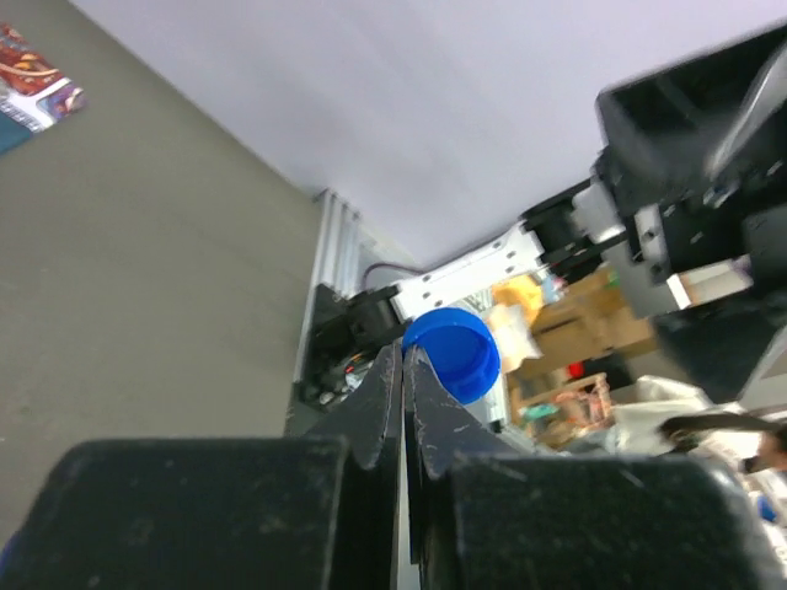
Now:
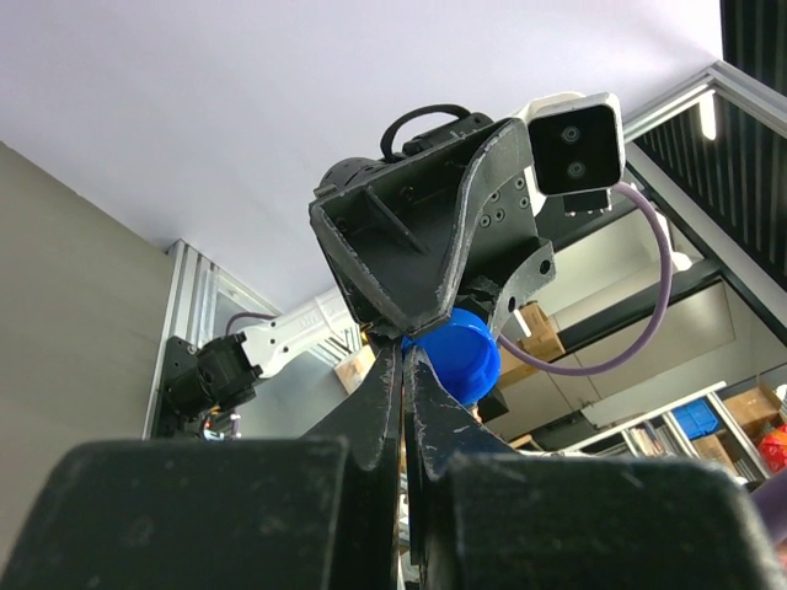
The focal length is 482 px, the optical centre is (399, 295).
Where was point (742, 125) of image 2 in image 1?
out of view
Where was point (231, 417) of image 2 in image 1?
[369, 364]
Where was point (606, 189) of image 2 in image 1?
moved
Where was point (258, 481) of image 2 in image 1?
on the gripper
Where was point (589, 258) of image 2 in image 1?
hidden
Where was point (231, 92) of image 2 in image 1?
[387, 36]
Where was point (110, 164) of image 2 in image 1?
[269, 113]
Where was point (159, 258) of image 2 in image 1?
[308, 206]
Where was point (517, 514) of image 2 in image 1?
on the gripper
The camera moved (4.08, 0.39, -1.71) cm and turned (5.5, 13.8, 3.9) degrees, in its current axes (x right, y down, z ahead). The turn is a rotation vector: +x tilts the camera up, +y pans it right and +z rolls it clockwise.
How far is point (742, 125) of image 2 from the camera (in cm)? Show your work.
Same point in image 1: out of view, so can't triangulate
Depth ≈ 261.0 cm
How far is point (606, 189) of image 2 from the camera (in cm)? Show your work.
Same point in image 1: it moved, so can't triangulate
Depth ≈ 24.8 cm
